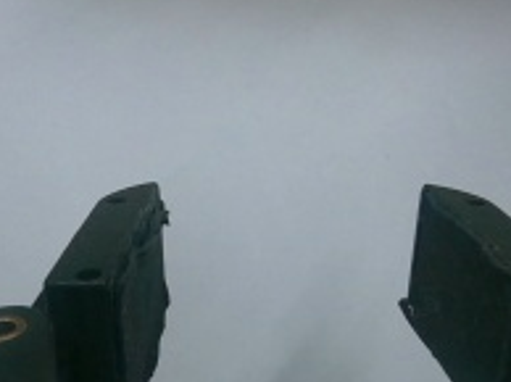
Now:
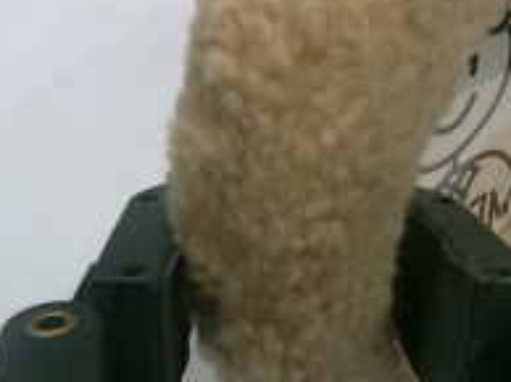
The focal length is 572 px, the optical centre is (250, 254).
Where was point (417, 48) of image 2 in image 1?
out of view
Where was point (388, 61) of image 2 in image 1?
out of view
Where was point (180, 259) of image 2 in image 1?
on the gripper
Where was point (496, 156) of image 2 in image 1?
out of view
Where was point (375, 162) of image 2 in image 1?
out of view
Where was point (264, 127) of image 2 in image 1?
out of view
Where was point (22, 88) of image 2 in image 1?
out of view
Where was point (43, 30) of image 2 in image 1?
out of view
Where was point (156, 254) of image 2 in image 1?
on the gripper
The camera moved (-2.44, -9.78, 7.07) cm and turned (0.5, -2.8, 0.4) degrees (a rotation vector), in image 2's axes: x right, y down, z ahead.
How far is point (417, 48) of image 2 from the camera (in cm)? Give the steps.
Same point in image 1: out of view, so can't triangulate
Depth by eye ≈ 7.8 cm
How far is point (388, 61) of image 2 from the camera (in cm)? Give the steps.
Same point in image 1: out of view, so can't triangulate
Depth by eye ≈ 7.7 cm
